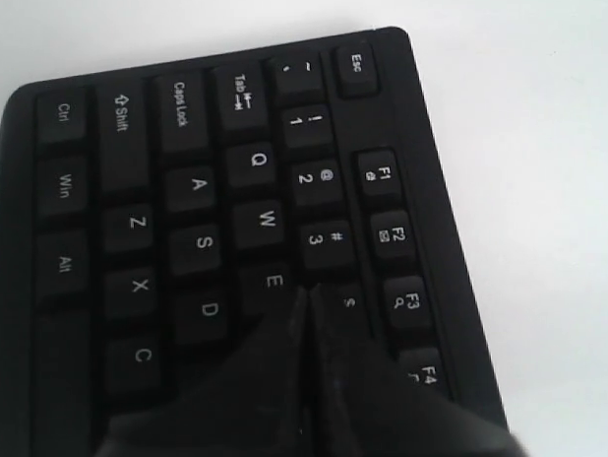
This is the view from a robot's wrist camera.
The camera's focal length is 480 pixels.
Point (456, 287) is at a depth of 5.5 inches.
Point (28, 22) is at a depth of 7.3 inches.
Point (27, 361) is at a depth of 5.4 inches.
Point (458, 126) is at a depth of 6.8 inches.
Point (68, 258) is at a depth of 5.6 inches.
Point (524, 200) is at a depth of 6.5 inches.
